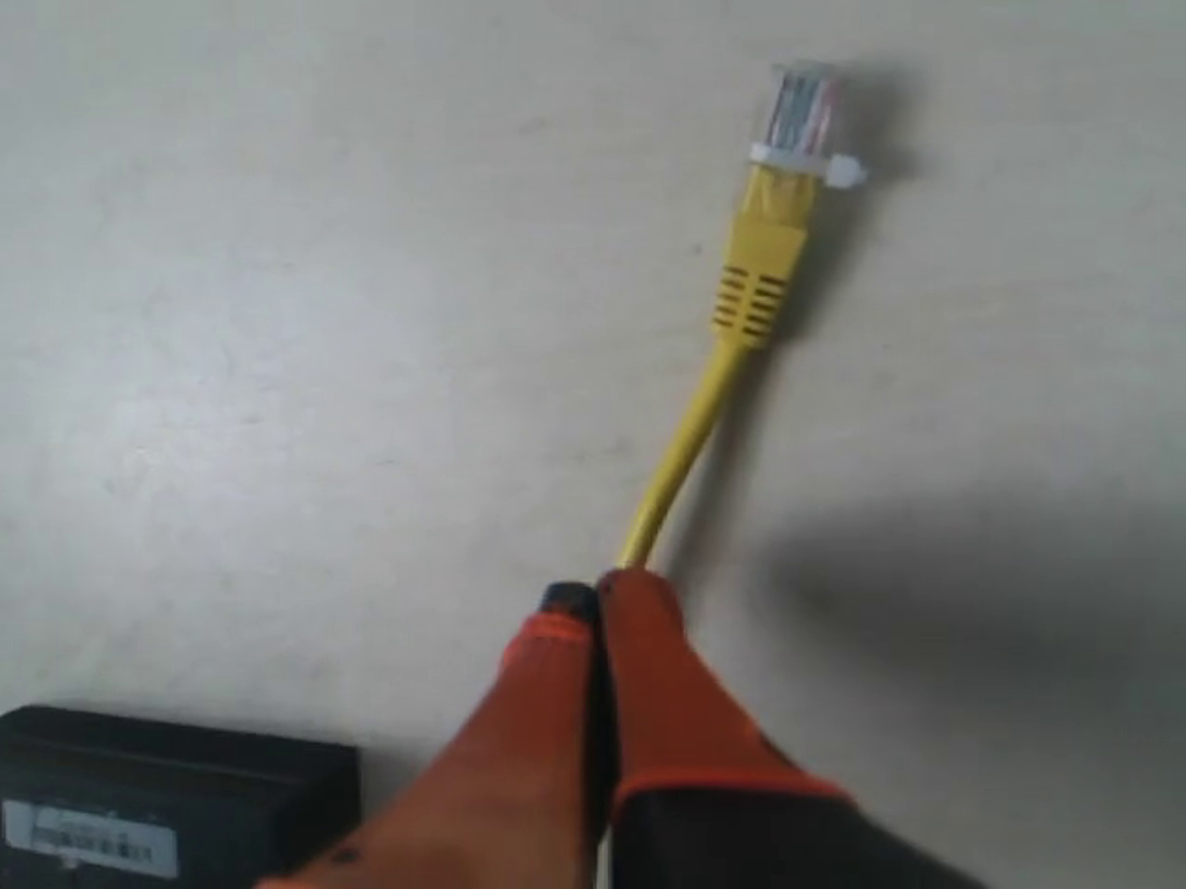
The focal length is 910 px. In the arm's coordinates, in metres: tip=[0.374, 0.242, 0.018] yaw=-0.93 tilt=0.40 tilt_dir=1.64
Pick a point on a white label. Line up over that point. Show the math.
White label: pixel (84, 838)
Going straight down, the gripper lands at: (661, 586)
Error right in the image ≈ -0.093 m
Error up in the image ≈ -0.048 m
Image right, in the arm's axes = (cos(yaw), sin(yaw)) = (cos(-0.93), sin(-0.93)) = (0.598, -0.802)
Image up, in the arm's axes = (-sin(yaw), cos(yaw)) = (0.802, 0.598)
Move = error right · image right + error up · image up = -0.093 · (0.598, -0.802) + (-0.048) · (0.802, 0.598) = (-0.094, 0.046) m
Goal = tip + move = (0.374, 0.242) + (-0.094, 0.046) = (0.280, 0.288) m
Length of the move = √((-0.094)² + 0.046²) = 0.105 m
Lined up before the move (within 0.02 m)? 0.105 ≥ 0.02, so no
